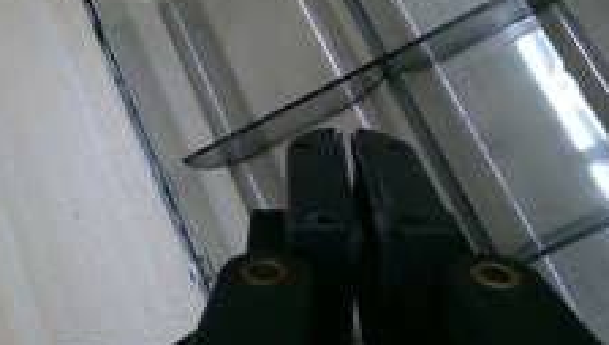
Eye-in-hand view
[request] How far away from the viewer does point (31,251) sit? [cm] No need to be exact.
[reply] About 19 centimetres
[request] If I'm looking through this camera, how far away is the dividers located at (417,52)? [cm] No need to be exact.
[reply] About 16 centimetres
[request] I want to know how far point (82,202) is from the camera. [cm] No need to be exact.
[reply] About 18 centimetres
[request] So which is further, point (172,311) or point (218,286)?
[reply] Point (172,311)
[request] What's the camera depth reading for point (566,61)? [cm] No need to be exact.
[reply] About 16 centimetres
[request] Does point (194,126) or point (262,120) sit farther from the camera?
[reply] Point (194,126)
